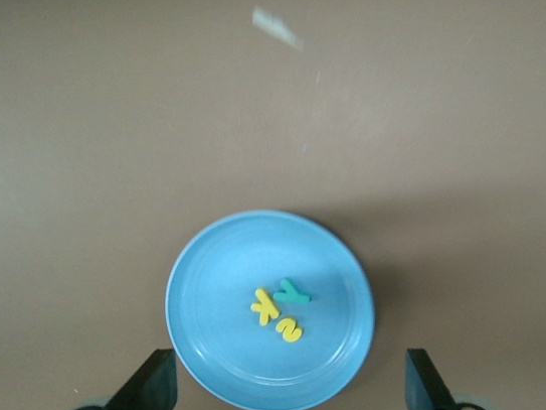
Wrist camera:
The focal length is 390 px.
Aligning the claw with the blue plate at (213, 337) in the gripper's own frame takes 93 millimeters left and 85 millimeters down.
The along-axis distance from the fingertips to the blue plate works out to 216 millimeters.
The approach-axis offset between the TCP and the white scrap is 210 millimeters.
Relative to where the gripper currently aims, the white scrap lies 27 millimeters left and 212 millimeters up.
